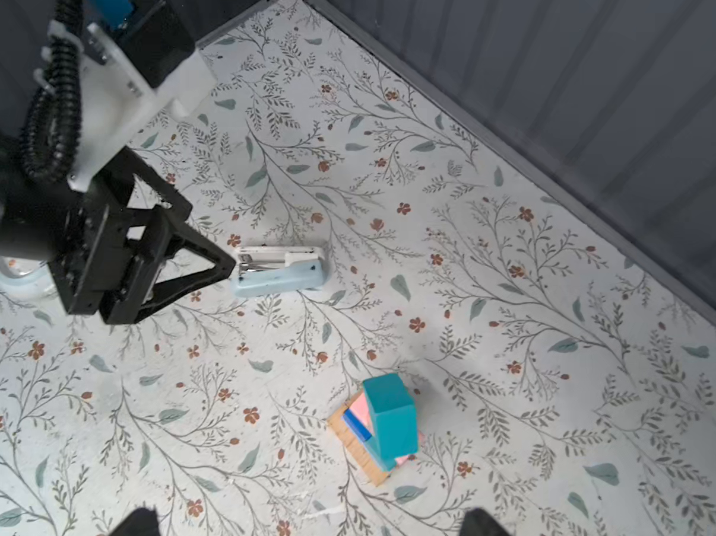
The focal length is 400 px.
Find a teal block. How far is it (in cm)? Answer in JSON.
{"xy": [385, 392], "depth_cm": 30.2}
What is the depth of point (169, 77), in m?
0.20
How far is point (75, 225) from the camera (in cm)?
21.0
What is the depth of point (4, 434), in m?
0.42
